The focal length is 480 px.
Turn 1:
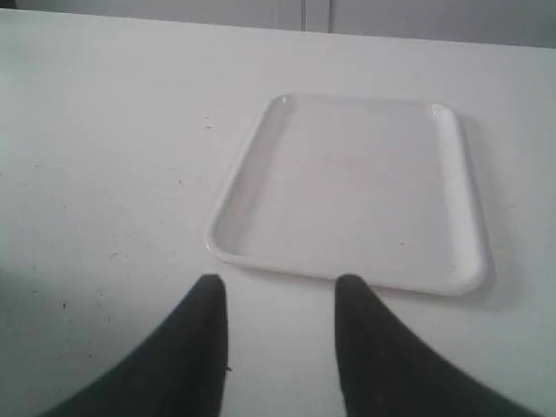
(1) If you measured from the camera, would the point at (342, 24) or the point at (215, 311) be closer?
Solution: the point at (215, 311)
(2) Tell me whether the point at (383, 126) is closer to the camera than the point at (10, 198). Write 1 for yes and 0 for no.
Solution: 0
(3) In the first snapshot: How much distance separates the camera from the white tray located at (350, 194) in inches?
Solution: around 15.0 inches
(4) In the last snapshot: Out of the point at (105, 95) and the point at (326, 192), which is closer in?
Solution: the point at (326, 192)
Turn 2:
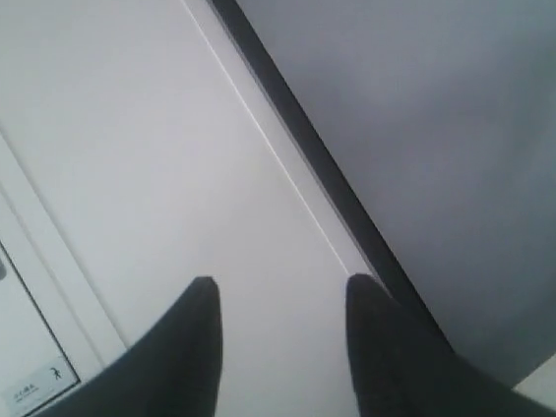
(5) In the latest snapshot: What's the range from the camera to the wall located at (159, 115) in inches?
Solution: around 43.6 inches
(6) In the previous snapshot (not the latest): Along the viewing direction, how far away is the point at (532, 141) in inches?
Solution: around 17.0 inches
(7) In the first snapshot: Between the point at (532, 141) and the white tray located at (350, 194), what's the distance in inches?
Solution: around 7.2 inches
